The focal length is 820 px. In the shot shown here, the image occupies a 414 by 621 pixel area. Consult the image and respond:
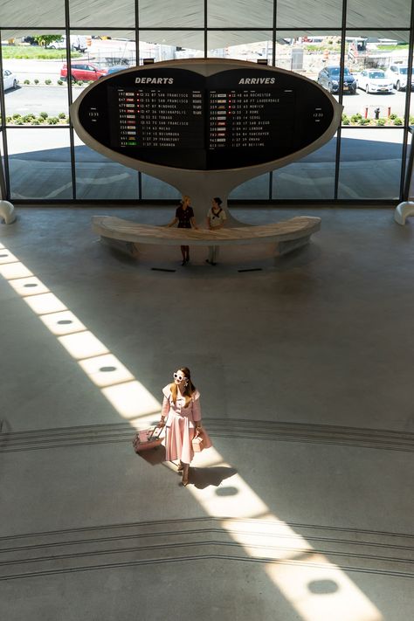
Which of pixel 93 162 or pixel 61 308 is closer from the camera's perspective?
pixel 61 308

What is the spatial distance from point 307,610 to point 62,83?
51.6 ft

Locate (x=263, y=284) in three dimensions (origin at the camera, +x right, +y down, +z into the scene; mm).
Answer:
(950, -442, 13773)

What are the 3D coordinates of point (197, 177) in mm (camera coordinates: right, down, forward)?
(-173, -2510, 15445)

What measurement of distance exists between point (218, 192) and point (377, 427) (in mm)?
7919

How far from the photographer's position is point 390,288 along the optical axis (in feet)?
44.5

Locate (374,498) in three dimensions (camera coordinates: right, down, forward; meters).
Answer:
(1.55, 1.74, 7.56)

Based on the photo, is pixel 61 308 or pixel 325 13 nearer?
pixel 61 308

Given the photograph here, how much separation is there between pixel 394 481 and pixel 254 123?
30.1 ft

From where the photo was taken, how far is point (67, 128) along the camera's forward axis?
63.7 ft

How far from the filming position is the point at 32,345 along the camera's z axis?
36.4ft

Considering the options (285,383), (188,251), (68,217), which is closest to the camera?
(285,383)

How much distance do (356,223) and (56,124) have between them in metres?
7.53

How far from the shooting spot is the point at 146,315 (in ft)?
40.2

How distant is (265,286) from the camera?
1368cm

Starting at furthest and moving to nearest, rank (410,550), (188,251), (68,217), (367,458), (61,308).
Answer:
1. (68,217)
2. (188,251)
3. (61,308)
4. (367,458)
5. (410,550)

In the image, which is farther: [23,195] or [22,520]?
[23,195]

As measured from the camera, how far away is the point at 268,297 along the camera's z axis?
517 inches

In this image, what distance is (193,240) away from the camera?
14000 mm

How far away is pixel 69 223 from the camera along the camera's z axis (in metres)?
17.9

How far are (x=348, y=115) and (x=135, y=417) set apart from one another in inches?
496

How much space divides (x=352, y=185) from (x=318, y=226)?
5.36 metres

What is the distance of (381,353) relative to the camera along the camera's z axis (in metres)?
10.9
